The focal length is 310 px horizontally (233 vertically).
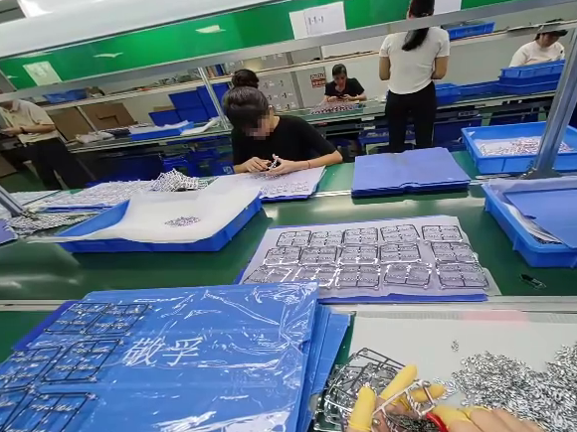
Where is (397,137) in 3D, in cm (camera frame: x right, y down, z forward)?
(91.1, -84.2, 262.0)

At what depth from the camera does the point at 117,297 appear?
2.209 ft

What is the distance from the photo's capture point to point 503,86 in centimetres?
256.1

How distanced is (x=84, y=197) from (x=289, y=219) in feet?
7.969

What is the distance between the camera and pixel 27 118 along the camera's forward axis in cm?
337.7

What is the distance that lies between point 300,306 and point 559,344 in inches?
15.43

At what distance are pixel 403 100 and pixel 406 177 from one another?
1730 millimetres

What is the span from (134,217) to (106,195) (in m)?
0.598

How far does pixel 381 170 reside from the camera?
115.7 cm

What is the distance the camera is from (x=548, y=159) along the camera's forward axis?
0.845 meters

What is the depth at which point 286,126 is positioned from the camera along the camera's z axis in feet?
4.638

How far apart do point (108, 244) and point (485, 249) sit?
40.99 inches

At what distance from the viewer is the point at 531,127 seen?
1434mm

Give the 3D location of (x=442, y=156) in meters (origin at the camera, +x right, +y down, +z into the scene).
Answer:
(0.587, -0.294, 1.166)

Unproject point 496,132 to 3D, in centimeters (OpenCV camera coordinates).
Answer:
(95.1, -49.9, 139.3)

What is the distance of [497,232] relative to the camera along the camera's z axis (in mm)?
703

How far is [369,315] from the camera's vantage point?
0.496m

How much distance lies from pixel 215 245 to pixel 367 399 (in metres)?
0.674
